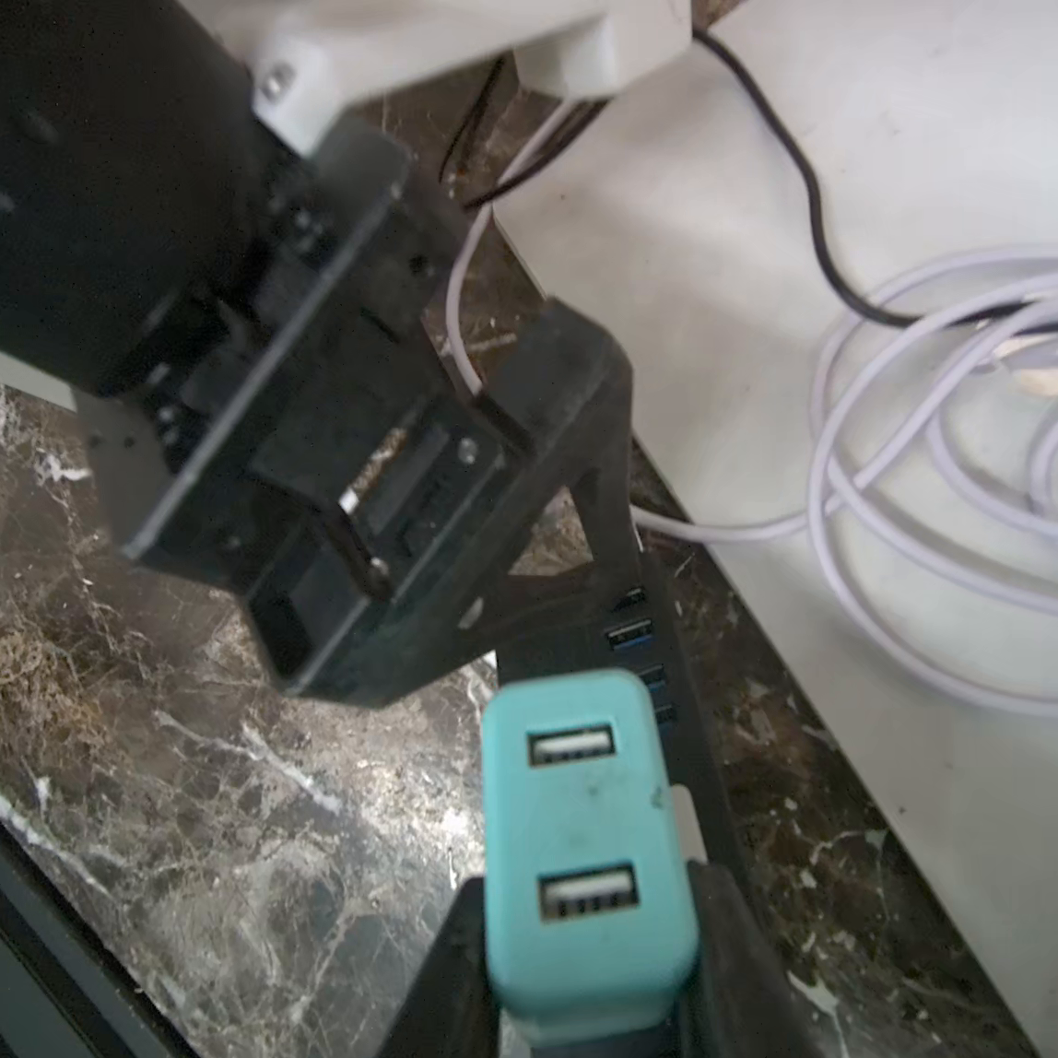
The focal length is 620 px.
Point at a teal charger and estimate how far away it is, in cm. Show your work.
Location: (590, 908)
Endpoints: (486, 871), (678, 842)
Size in pixels = √((678 − 486)² + (871 − 842)²) = 194 px
Physical size ≈ 2.4 cm
Depth = focal length × physical size / size in pixels = 620 × 2.4 / 194 = 7.7 cm
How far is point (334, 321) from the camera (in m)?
0.082
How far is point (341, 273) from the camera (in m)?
0.079
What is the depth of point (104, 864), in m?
0.218
